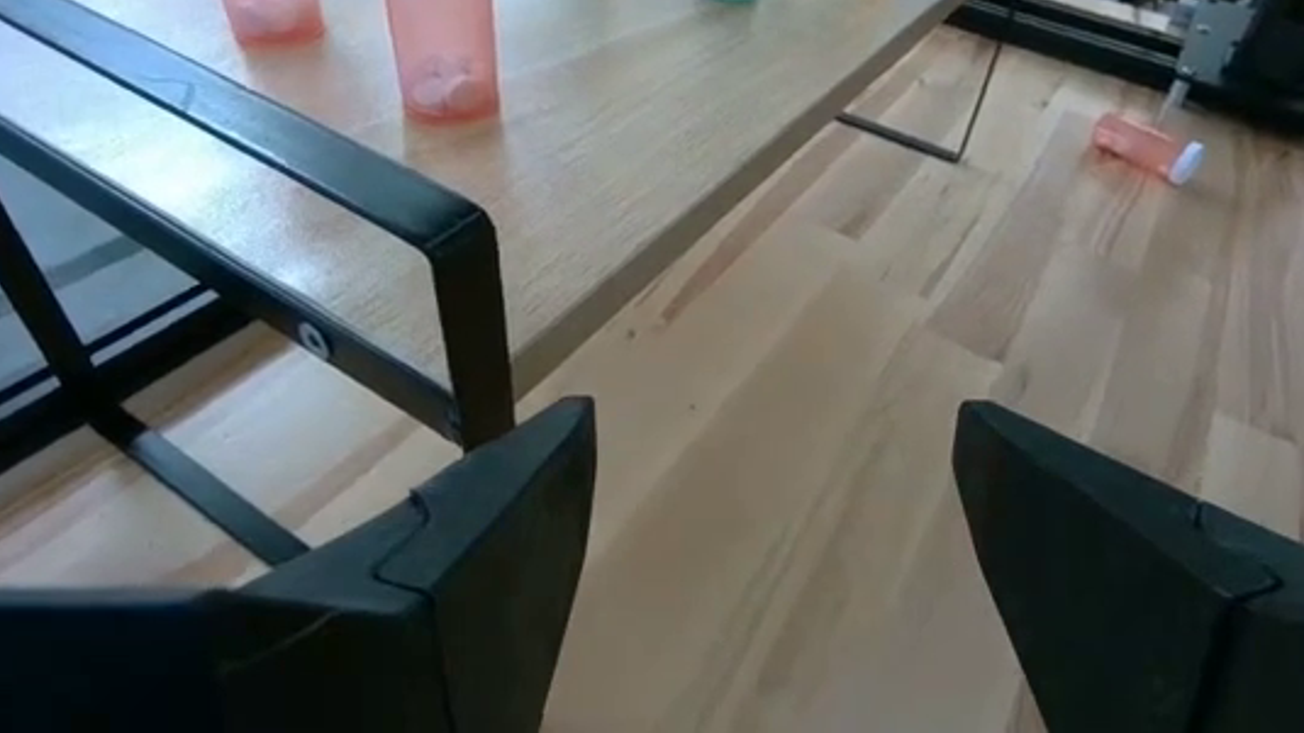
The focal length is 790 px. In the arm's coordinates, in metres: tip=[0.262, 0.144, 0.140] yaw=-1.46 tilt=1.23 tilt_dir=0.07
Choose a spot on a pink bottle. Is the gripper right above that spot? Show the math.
Pink bottle: at (271, 6)
Where the gripper would land: below the image
Offset right in the image ≈ -0.126 m
Offset up in the image ≈ 0.133 m
Image right, in the arm's axes = (cos(yaw), sin(yaw)) = (cos(-1.46), sin(-1.46)) = (0.111, -0.994)
Image up, in the arm's axes = (-sin(yaw), cos(yaw)) = (0.994, 0.111)
Move = offset right × image right + offset up × image up = -0.126 × (0.111, -0.994) + 0.133 × (0.994, 0.111) = (0.118, 0.140) m
New position = tip + move = (0.262, 0.144) + (0.118, 0.140) = (0.380, 0.284) m
Distance to move = √(0.118² + 0.140²) = 0.183 m
Lined up (within 0.02 m)? 0.183 ≥ 0.02, so no
